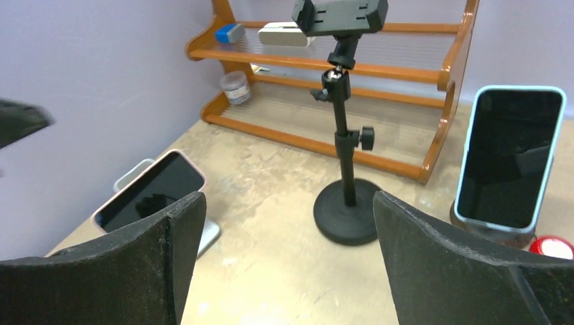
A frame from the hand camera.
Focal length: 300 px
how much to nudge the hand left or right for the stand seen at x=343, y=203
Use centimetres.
right: 7.5

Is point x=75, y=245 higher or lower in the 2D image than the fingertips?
lower

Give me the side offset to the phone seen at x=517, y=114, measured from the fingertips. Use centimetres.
right: 22.7

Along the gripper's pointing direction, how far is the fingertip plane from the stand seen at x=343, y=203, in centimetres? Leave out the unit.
14.3

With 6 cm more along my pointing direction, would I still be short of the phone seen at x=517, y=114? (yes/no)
yes

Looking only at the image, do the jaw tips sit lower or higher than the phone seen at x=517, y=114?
lower

